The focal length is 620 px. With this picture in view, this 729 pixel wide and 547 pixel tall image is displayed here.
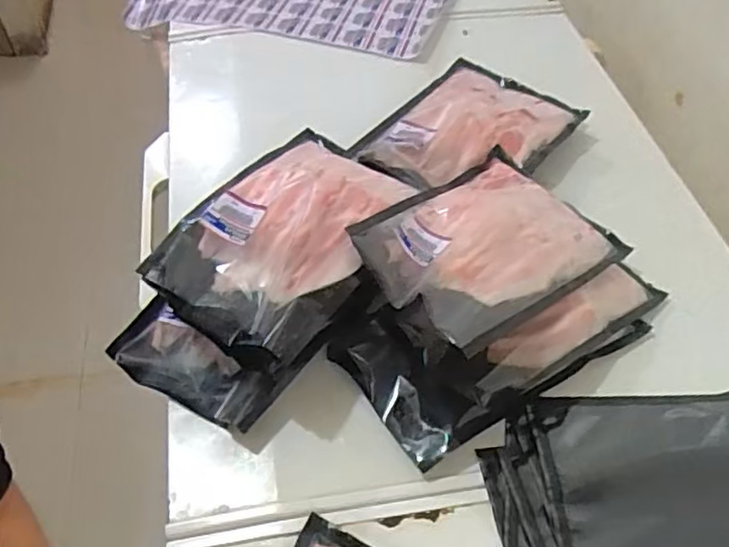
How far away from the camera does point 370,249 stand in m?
0.58

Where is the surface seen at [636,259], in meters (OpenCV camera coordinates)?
(0.307, -0.016, 0.716)

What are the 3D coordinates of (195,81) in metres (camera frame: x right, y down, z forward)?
(-0.253, -0.285, 0.918)

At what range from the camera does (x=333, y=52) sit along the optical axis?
0.95 meters

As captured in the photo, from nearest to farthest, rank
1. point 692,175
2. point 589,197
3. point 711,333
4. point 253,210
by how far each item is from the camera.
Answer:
point 253,210
point 711,333
point 589,197
point 692,175

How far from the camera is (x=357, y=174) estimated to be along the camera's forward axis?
2.150ft

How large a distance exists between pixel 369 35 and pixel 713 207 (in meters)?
0.56

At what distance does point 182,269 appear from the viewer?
573 millimetres

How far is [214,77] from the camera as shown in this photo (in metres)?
0.93

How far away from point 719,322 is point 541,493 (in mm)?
295

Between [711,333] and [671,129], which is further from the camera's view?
[671,129]

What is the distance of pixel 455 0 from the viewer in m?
1.04

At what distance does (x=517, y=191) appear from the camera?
69.8 cm

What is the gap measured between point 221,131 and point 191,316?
50.9 cm

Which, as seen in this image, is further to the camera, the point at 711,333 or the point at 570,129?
the point at 570,129

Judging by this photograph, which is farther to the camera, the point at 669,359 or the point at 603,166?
the point at 603,166

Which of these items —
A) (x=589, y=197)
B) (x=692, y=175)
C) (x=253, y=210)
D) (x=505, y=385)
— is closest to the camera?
(x=505, y=385)

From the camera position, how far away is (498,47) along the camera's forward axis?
0.99 m

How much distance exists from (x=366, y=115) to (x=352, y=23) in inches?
6.87

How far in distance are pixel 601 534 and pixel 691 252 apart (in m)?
0.38

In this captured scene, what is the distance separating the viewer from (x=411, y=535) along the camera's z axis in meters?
0.52

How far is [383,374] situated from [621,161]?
1.551ft

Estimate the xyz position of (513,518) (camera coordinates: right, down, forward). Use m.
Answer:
(0.128, 0.211, 0.536)
